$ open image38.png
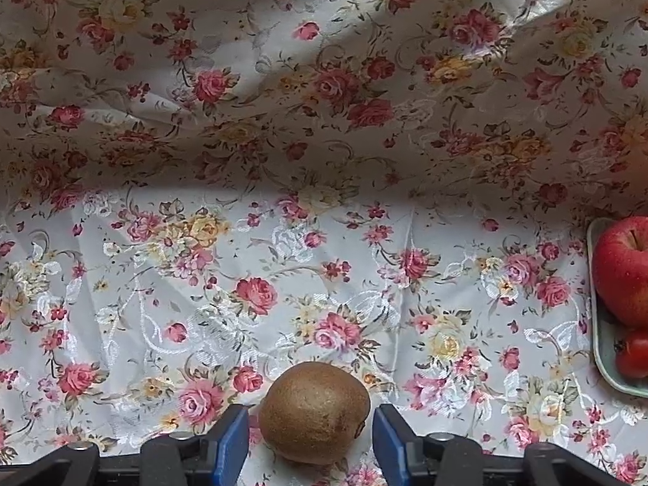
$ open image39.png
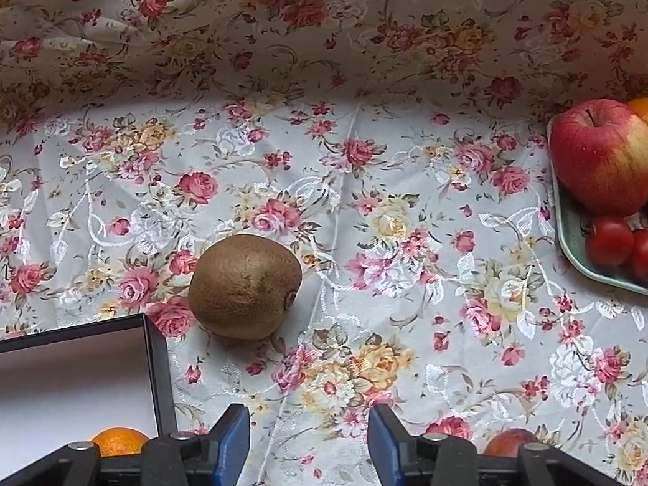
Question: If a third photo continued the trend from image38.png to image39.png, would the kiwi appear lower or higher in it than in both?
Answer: Higher.

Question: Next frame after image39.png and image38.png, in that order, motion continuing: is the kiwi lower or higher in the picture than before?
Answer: Lower.

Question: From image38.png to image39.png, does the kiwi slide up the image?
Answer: Yes.

